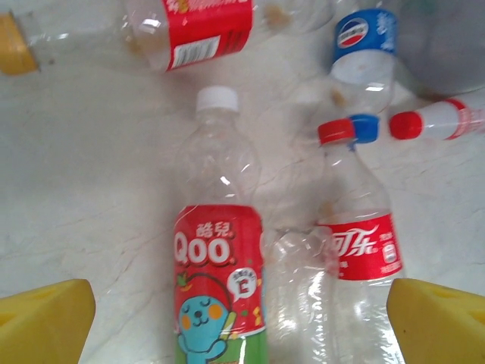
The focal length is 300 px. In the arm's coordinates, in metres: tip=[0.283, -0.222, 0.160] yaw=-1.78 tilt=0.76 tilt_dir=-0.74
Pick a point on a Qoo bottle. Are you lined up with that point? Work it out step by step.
Qoo bottle: at (219, 281)
Going straight down, the gripper lands at: (156, 263)
Error right in the picture ≈ 0.026 m
Error up in the picture ≈ -0.006 m
Picture right, in the arm's axes = (cos(yaw), sin(yaw)) = (cos(-1.78), sin(-1.78)) = (-0.208, -0.978)
Picture up, in the arm's axes = (-sin(yaw), cos(yaw)) = (0.978, -0.208)
Move = error right · picture right + error up · picture up = 0.026 · (-0.208, -0.978) + (-0.006) · (0.978, -0.208) = (-0.011, -0.024) m
New position = tip + move = (0.283, -0.222) + (-0.011, -0.024) = (0.272, -0.246) m
Length of the move = √((-0.011)² + (-0.024)²) = 0.026 m
Lined up (within 0.02 m)? 0.026 ≥ 0.02, so no
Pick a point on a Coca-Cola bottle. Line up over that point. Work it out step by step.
Coca-Cola bottle: at (364, 249)
Going straight down, the gripper lands at: (156, 263)
Error right in the picture ≈ 0.143 m
Error up in the picture ≈ 0.008 m
Picture right, in the arm's axes = (cos(yaw), sin(yaw)) = (cos(-1.78), sin(-1.78)) = (-0.208, -0.978)
Picture up, in the arm's axes = (-sin(yaw), cos(yaw)) = (0.978, -0.208)
Move = error right · picture right + error up · picture up = 0.143 · (-0.208, -0.978) + 0.008 · (0.978, -0.208) = (-0.022, -0.142) m
New position = tip + move = (0.283, -0.222) + (-0.022, -0.142) = (0.261, -0.364) m
Length of the move = √((-0.022)² + (-0.142)²) = 0.144 m
Lined up to begin with (within 0.02 m)? 0.144 ≥ 0.02, so no
